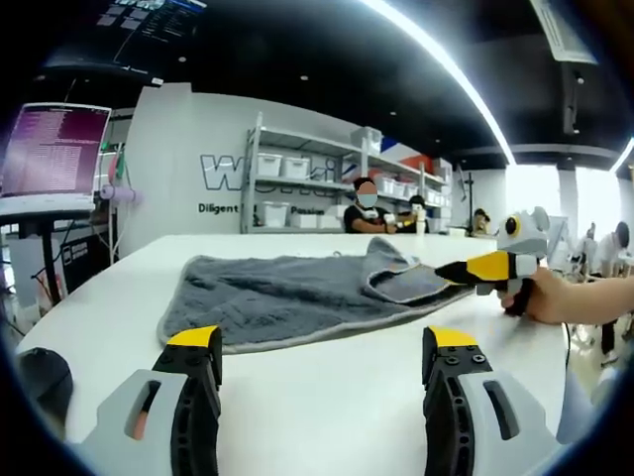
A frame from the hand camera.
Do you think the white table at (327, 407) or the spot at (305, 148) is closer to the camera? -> the white table at (327, 407)
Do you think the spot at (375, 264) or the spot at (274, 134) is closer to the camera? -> the spot at (375, 264)
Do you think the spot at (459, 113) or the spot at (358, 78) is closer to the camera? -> the spot at (358, 78)
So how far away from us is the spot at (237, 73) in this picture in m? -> approx. 1.90 metres
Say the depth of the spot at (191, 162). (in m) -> approx. 2.19 metres
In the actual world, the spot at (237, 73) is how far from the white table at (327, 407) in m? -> approx. 3.01 metres
